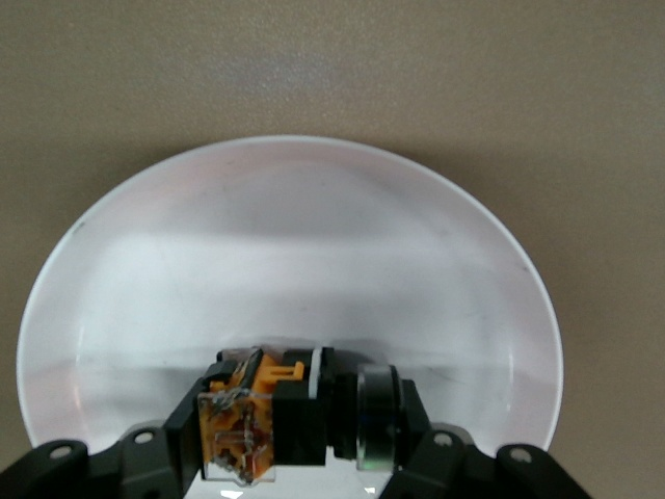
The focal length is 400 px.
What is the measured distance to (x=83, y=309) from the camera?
0.441ft

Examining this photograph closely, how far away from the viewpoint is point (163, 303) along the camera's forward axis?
14.3 centimetres

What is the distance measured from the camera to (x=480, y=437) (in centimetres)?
16.4

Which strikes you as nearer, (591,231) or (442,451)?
(442,451)

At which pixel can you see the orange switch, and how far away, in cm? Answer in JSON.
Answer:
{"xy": [260, 416], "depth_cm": 12.9}

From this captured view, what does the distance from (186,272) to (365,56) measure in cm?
9.3

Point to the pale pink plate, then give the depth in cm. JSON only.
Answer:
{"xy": [291, 260], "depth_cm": 14.1}

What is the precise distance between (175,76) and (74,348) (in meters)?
0.098

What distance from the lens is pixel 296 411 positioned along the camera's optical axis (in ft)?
0.421

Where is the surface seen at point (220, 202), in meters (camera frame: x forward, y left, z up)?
(0.131, 0.037, 0.016)

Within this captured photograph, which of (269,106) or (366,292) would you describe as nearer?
(269,106)

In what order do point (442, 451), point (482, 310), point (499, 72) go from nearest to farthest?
point (442, 451), point (499, 72), point (482, 310)

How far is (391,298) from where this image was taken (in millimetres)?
148

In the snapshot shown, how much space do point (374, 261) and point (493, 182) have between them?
4.9 cm

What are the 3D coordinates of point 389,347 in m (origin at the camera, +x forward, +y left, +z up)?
(0.155, -0.021, -0.037)

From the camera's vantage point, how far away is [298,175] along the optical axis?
129 mm

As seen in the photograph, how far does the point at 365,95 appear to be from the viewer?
127 mm

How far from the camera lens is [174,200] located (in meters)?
0.126

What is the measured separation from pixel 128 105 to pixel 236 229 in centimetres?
5.1
